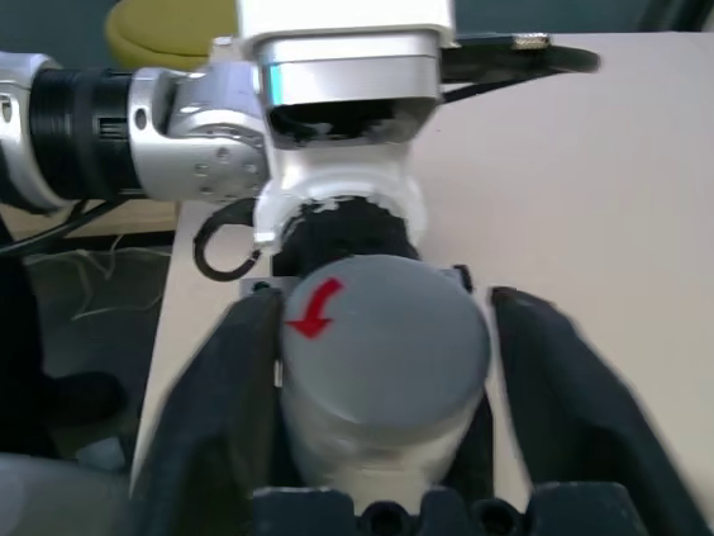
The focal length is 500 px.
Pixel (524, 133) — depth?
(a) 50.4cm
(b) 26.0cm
(a)
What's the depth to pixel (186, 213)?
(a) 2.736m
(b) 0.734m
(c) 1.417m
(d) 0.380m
(d)
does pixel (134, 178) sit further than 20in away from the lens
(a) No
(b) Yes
(a)
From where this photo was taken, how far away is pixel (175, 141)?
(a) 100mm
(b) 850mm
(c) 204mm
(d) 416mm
(c)
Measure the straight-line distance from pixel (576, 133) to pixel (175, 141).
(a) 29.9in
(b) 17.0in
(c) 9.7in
(b)
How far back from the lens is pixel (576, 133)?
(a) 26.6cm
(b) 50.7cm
(b)
